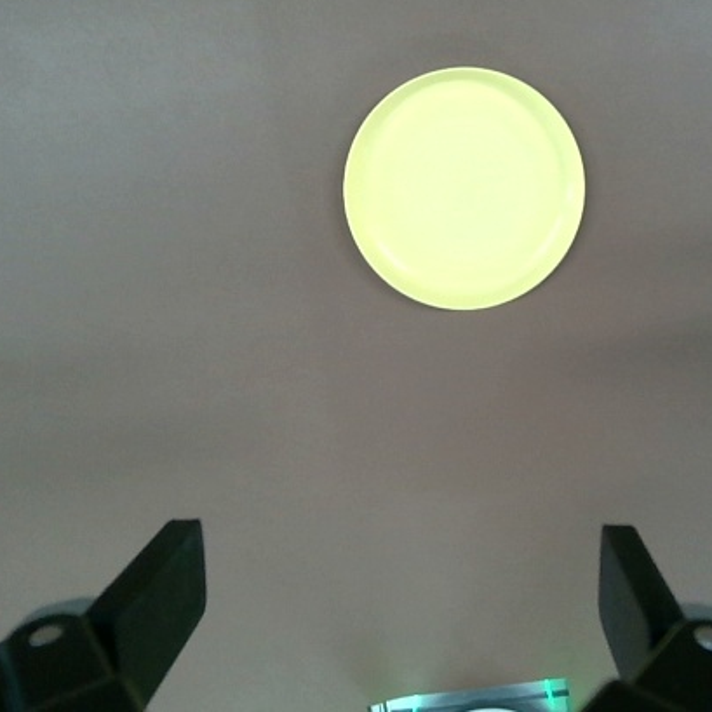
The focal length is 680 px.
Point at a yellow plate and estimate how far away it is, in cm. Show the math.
Location: (462, 171)
Edge pixels: (343, 188), (584, 188)
Span in the image = 584 − 343 = 241 px
Real span ≈ 18.5 cm
Distance = focal length × real span / span in the image = 680 × 18.5 / 241 = 52.2 cm
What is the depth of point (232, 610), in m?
0.619
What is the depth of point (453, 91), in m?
0.506
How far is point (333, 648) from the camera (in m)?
0.632
